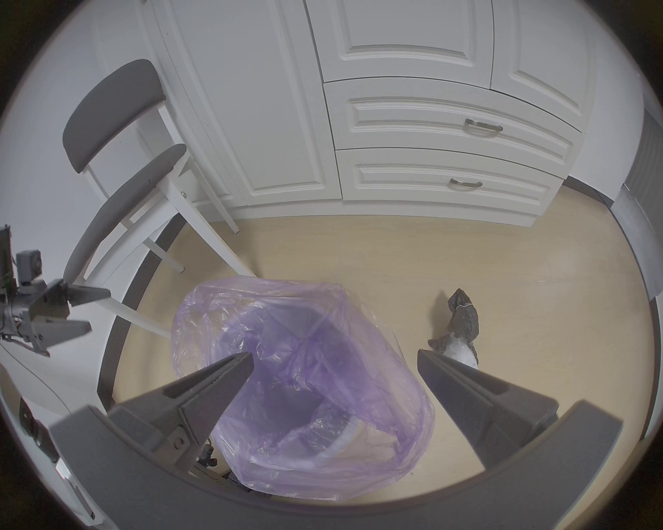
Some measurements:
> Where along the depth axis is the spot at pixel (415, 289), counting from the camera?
47.3 cm
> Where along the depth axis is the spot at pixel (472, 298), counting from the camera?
42.1 cm
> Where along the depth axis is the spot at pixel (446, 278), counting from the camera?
47.0 cm
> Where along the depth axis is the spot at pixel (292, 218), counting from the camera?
73.0 cm
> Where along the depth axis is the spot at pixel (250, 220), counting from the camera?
77.9 cm
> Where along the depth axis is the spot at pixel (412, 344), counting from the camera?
39.5 cm
